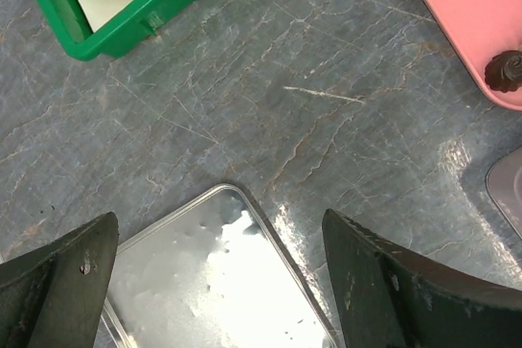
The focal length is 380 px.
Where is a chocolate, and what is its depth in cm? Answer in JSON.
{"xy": [504, 72], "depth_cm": 26.4}
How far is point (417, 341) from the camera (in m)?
0.078
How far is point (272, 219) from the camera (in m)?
0.328
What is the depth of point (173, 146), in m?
0.351
